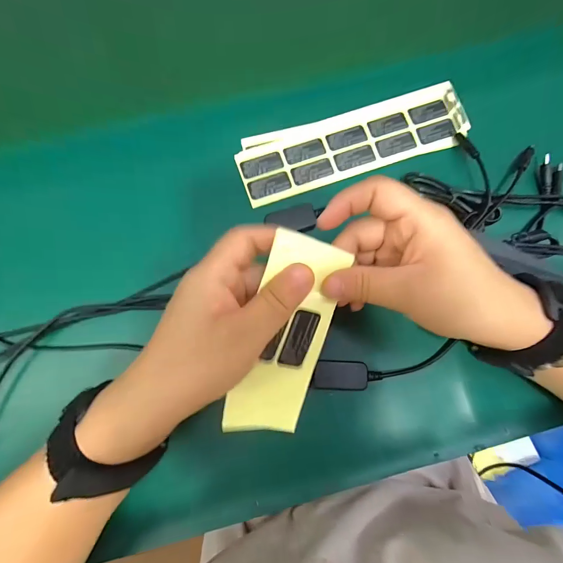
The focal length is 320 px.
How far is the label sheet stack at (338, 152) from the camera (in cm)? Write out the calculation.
Endpoints: (240, 176), (463, 106)
Actual span ≈ 21.3 cm
Apparent span = √((463 − 240)² + (176 − 106)²) = 234 px
Depth = focal length × actual span / apparent span = 320 × 21.3 / 234 = 29.1 cm
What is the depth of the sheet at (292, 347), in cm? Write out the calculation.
Endpoints: (316, 239), (258, 430)
Actual span ≈ 11.9 cm
Apparent span = √((316 − 258)² + (430 − 239)²) = 200 px
Depth = focal length × actual span / apparent span = 320 × 11.9 / 200 = 19.0 cm
